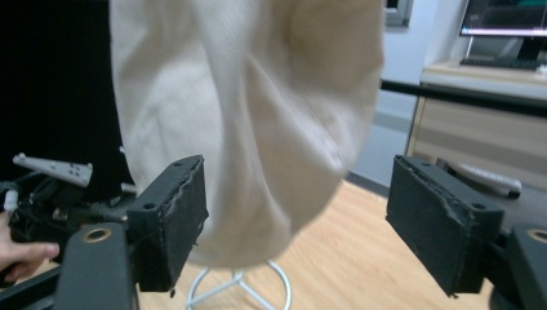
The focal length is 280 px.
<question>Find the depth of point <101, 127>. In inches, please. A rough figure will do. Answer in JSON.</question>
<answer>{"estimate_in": 49}</answer>
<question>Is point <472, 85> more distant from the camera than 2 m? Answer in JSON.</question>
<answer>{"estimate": false}</answer>
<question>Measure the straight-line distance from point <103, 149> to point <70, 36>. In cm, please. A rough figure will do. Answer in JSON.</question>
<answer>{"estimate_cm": 50}</answer>
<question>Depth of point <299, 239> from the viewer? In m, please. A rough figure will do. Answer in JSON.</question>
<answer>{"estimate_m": 0.47}</answer>
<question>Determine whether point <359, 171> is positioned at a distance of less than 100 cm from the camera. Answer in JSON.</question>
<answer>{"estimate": false}</answer>
